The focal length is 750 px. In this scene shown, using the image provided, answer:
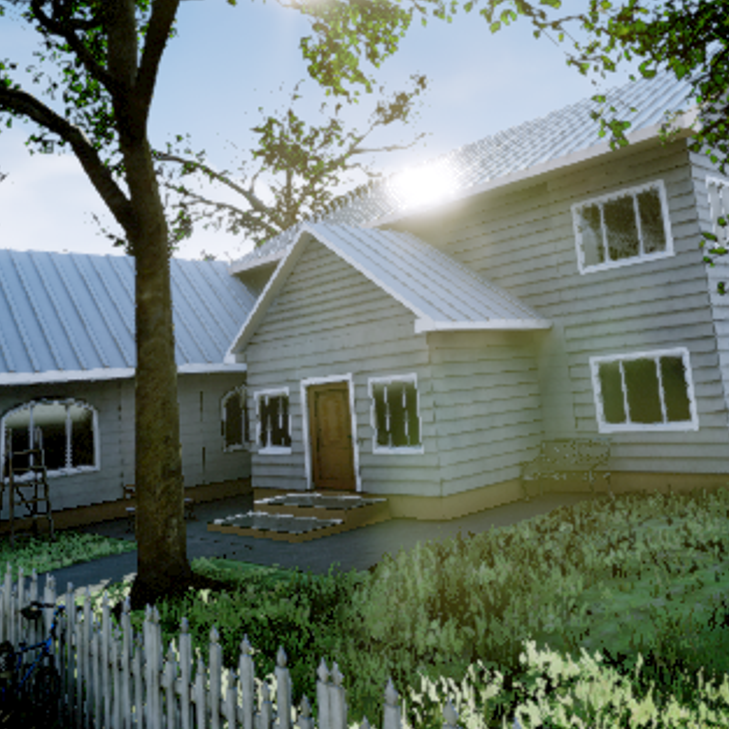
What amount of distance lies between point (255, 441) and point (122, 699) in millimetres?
11570

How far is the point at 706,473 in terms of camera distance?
12.3 meters

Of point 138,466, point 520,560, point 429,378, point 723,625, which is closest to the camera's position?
point 723,625

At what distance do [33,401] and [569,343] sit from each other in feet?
37.2

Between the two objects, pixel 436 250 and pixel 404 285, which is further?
pixel 436 250

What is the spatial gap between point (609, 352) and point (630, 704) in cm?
916

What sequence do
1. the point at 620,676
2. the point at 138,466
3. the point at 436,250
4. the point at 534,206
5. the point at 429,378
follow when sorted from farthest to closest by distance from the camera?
the point at 436,250
the point at 534,206
the point at 429,378
the point at 138,466
the point at 620,676

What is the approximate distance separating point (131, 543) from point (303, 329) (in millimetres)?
5074

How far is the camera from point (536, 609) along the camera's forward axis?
24.3 feet

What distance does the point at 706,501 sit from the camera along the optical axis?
1174 cm

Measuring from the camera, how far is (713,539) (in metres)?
9.24

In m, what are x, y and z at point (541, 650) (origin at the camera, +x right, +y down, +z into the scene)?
(1.51, 2.34, 6.45)

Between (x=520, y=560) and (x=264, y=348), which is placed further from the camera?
(x=264, y=348)

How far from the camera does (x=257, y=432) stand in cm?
1737

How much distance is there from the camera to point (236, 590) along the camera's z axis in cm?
1003

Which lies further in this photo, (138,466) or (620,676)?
(138,466)

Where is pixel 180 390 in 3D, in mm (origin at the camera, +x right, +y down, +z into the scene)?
(-4373, 493, 19042)

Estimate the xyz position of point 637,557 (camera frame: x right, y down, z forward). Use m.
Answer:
(3.29, 2.26, 8.96)

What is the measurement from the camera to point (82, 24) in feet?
29.6

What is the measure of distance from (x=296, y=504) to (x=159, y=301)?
19.0 ft

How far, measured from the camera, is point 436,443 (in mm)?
12996

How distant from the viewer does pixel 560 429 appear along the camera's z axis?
1456 centimetres

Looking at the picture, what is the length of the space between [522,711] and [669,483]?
8.38 metres
